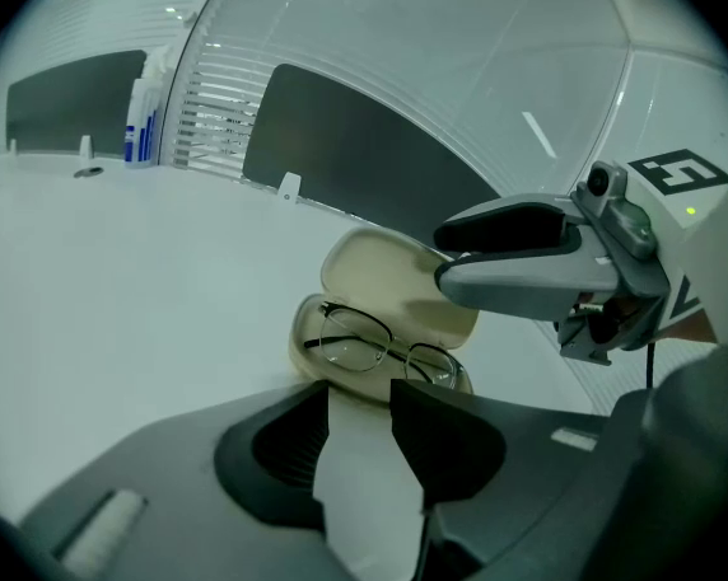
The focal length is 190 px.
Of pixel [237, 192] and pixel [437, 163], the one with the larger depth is pixel [437, 163].
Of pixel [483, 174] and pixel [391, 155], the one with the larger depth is pixel [483, 174].
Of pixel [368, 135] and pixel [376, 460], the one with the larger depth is pixel [368, 135].
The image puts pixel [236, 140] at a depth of 278 mm.
